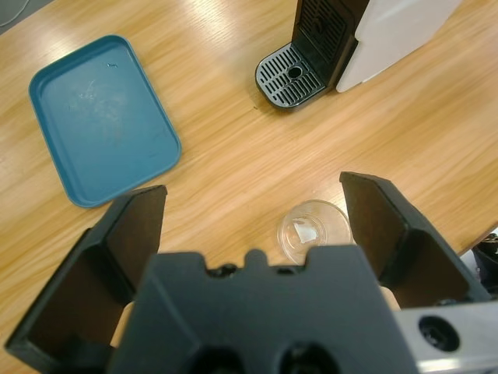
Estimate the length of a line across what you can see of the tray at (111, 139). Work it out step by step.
True span ≈ 17.0 cm
Opposite edges: (49, 148), (154, 93)
Span in the image = √((154 − 49)² + (148 − 93)²) = 119 px
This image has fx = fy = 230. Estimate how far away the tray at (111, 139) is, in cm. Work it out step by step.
Depth = focal length × true span / span in the image = 230 × 17.0 / 119 = 32.9 cm
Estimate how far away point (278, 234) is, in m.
0.315
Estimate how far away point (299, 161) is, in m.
0.328
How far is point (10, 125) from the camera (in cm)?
34.3
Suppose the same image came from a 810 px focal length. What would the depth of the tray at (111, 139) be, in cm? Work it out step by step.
Depth = focal length × true span / span in the image = 810 × 17.0 / 119 = 115.7 cm
